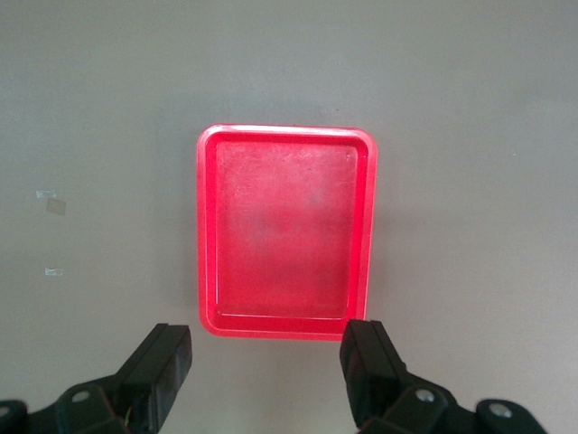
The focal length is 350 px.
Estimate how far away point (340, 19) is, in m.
0.508
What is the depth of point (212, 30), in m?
0.514
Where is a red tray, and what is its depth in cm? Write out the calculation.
Position in the image: (285, 193)
Edge pixels: (279, 337), (288, 126)
Size in the image = sqrt((288 - 279)^2 + (337 - 126)^2) = 211 px
True size ≈ 33.1 cm
Depth = focal length * true size / size in the image = 350 * 33.1 / 211 = 54.9 cm
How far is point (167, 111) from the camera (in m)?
0.536
